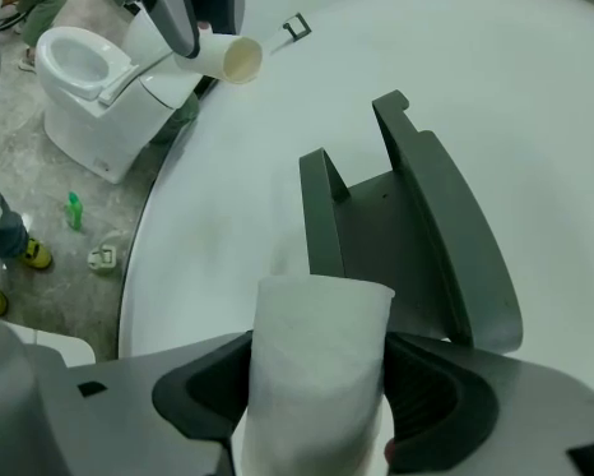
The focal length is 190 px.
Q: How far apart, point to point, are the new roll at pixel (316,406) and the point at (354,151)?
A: 25.9 centimetres
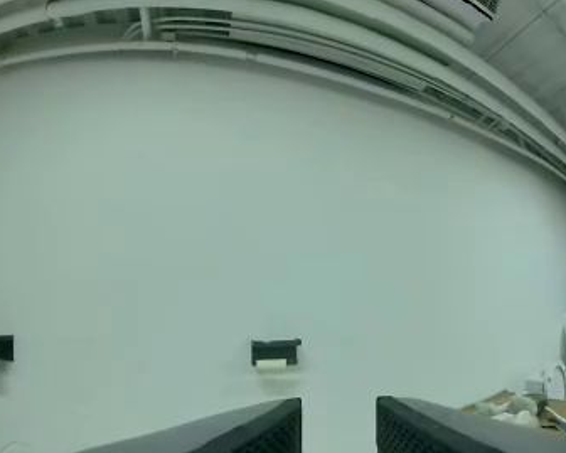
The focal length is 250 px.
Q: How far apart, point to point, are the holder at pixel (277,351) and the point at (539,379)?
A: 160.0 centimetres
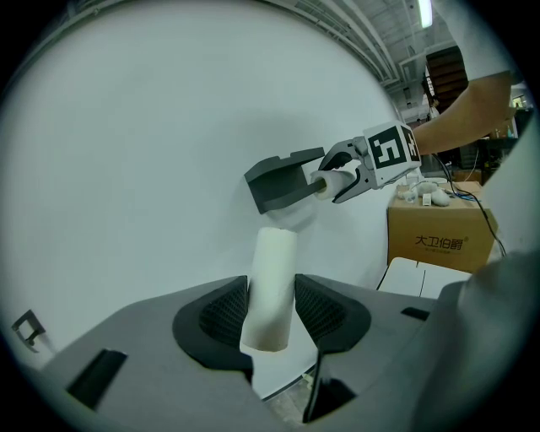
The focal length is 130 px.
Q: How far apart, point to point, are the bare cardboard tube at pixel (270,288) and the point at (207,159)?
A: 26.3 centimetres
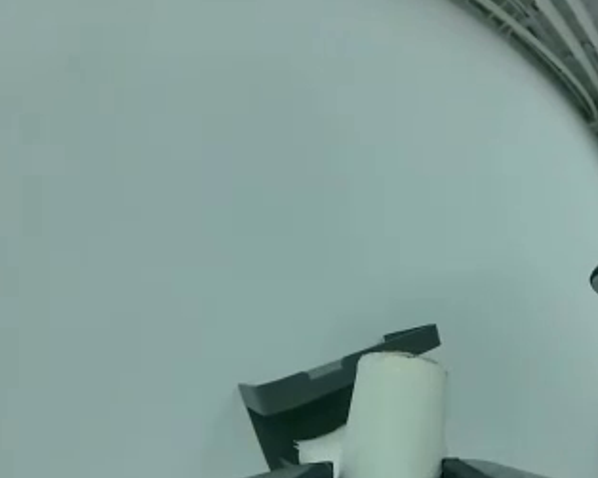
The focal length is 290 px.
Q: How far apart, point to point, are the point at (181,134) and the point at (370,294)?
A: 28.3 centimetres
